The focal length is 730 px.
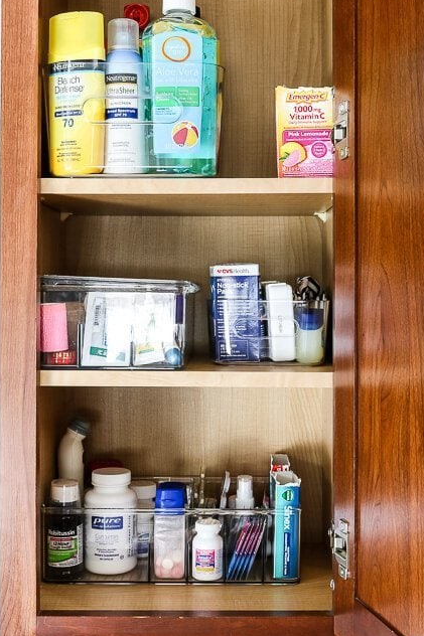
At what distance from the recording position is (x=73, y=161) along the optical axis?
2.71 ft

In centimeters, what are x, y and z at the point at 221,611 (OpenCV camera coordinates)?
(1, 33, 81)

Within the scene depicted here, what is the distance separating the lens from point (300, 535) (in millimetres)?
1027

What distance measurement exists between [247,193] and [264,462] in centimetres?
41

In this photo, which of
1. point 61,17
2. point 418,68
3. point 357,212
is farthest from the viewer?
point 61,17

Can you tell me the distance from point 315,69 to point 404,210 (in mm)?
530

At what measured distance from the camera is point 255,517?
0.88 m

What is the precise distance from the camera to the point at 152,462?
104cm

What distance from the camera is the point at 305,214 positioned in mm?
1044

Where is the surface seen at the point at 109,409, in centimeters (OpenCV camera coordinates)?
(-15, 13, 104)

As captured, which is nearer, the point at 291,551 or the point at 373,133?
the point at 373,133

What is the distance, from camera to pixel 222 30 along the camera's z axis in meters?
1.05

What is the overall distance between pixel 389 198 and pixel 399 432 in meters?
0.20

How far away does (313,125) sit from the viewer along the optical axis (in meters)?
0.85

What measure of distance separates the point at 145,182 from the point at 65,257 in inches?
10.6

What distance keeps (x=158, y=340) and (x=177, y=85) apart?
0.95 feet

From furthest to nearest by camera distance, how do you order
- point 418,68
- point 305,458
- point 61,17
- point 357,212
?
1. point 305,458
2. point 61,17
3. point 357,212
4. point 418,68

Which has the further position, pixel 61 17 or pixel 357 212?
pixel 61 17

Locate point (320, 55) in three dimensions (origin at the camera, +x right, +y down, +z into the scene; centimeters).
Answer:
(16, -38, 106)

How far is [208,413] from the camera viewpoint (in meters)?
1.04

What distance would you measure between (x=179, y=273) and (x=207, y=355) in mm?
125

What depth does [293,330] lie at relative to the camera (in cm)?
90

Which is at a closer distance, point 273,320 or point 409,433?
point 409,433
